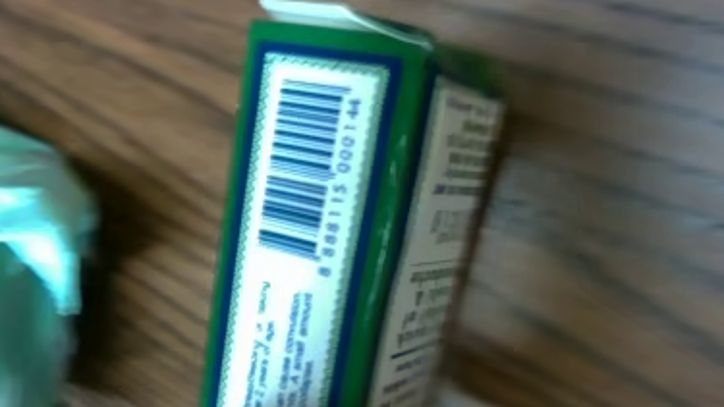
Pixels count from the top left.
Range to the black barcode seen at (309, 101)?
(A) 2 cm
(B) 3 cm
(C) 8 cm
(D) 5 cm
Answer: C
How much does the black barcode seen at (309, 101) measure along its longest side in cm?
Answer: 2 cm.
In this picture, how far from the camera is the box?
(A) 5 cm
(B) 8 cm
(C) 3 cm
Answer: B
